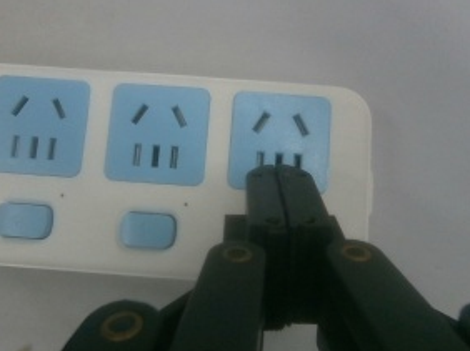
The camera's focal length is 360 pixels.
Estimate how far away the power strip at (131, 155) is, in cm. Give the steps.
True span ≈ 6.9 cm
Edge pixels: (124, 273), (137, 74)
Span in pixels = √((137 − 124)² + (273 − 74)²) = 199 px
Distance from the camera = focal length × true span / span in pixels = 360 × 6.9 / 199 = 12.5 cm
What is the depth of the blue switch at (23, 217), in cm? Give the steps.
True span ≈ 1.2 cm
Edge pixels: (23, 203), (23, 238)
Span in pixels = 238 − 203 = 35 px
Distance from the camera = focal length × true span / span in pixels = 360 × 1.2 / 35 = 12.3 cm
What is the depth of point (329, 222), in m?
0.079
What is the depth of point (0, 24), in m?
0.161
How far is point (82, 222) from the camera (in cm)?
12.1
